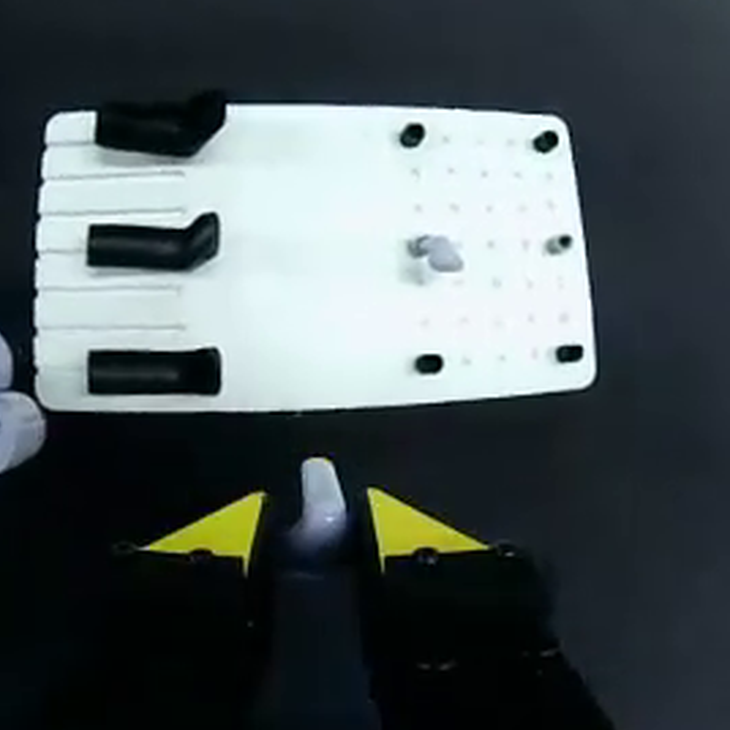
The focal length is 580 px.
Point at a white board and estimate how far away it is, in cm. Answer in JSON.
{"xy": [317, 303], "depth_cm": 28.5}
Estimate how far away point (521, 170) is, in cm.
30.8
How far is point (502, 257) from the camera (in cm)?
30.0
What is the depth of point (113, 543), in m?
0.260
